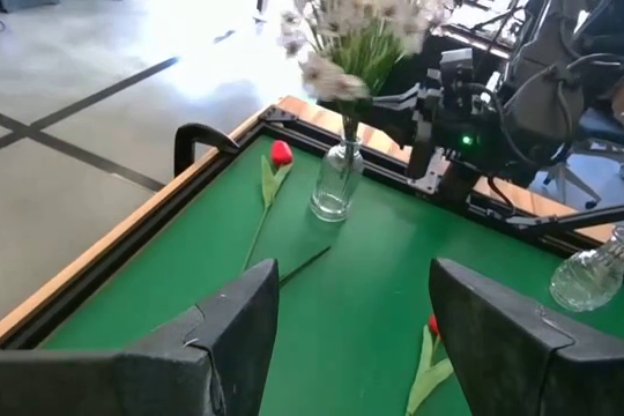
What's the approach-axis offset to the green stem at pixel <266, 209> from the fingertips? Round it. Answer in a sentence. Answer: In the pointing direction, the distance still to close between the jaws and the green stem at pixel <266, 209> is 41cm.
Does aligning the hand with the green stem at pixel <266, 209> involve moving right? Answer: no
